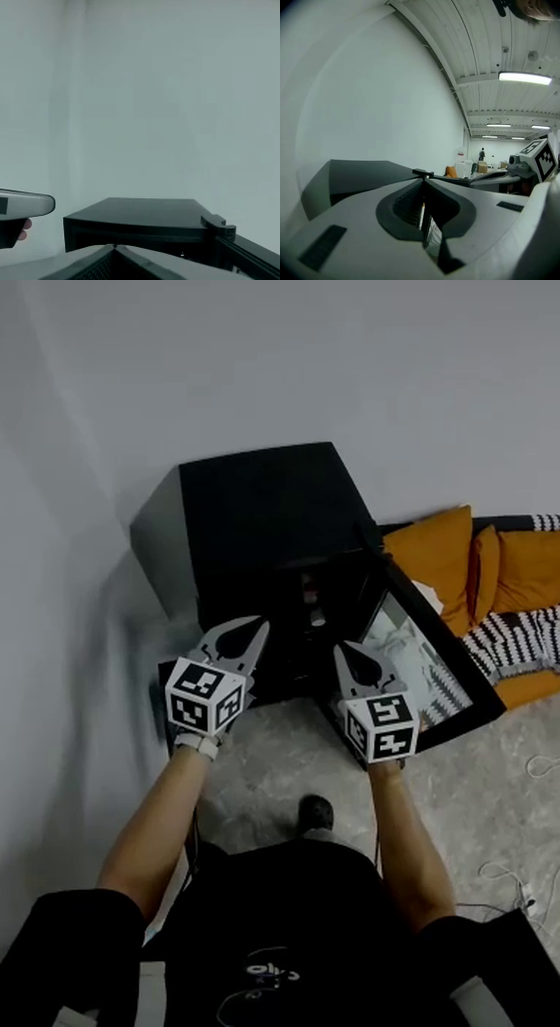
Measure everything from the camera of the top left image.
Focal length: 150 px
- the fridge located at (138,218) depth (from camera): 32.4 centimeters.
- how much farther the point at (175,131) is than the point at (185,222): 35.9 centimeters.
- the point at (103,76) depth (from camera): 75.8 centimeters.
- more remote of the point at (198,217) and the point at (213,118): The point at (213,118).
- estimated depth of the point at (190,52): 71.3 centimeters.
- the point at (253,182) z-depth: 55.9 centimeters.
